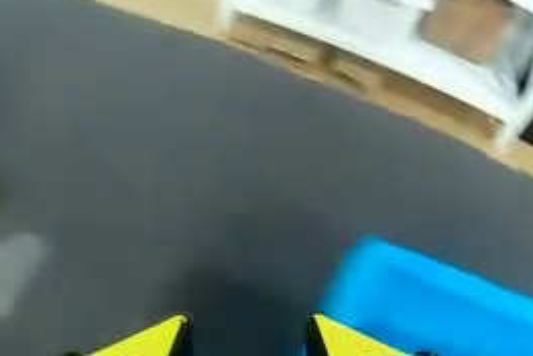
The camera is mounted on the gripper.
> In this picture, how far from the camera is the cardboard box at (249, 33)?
150.7 cm
